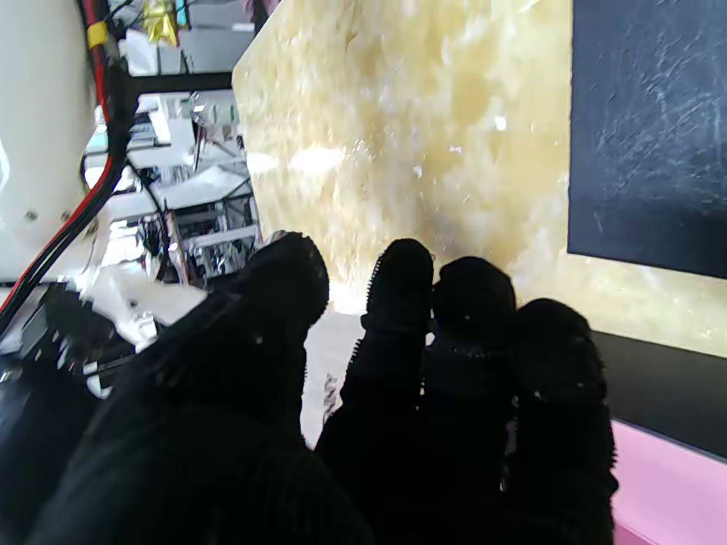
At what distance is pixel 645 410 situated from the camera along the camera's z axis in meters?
0.179

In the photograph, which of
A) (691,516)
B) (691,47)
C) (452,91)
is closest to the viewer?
(691,47)

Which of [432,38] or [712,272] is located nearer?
[712,272]

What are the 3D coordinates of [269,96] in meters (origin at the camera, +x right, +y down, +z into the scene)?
(-0.142, -0.262, 0.612)

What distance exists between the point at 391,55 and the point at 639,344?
28.2 centimetres

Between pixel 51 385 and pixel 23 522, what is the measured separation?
0.076m

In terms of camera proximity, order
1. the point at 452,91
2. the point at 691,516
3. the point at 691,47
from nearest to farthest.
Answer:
the point at 691,47
the point at 691,516
the point at 452,91

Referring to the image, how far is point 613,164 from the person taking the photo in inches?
8.63

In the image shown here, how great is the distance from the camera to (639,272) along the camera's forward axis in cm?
22.6

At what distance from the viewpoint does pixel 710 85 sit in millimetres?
181

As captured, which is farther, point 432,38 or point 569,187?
point 432,38

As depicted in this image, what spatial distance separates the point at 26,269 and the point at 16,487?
0.124m

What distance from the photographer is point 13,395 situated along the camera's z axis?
22.2cm

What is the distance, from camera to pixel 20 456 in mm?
201

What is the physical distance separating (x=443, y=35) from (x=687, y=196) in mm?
192

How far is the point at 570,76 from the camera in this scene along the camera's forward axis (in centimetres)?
23.1

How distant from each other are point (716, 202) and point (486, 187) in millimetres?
134

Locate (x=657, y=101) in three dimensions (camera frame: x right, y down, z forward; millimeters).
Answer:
(132, -77, 198)

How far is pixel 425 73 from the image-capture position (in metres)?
0.324

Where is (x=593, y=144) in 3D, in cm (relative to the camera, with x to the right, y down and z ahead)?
(11.8, -6.6, 22.5)

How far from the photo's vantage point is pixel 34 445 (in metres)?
0.207

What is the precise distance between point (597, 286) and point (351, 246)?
29.2 centimetres

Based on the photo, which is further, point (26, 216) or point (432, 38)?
point (432, 38)
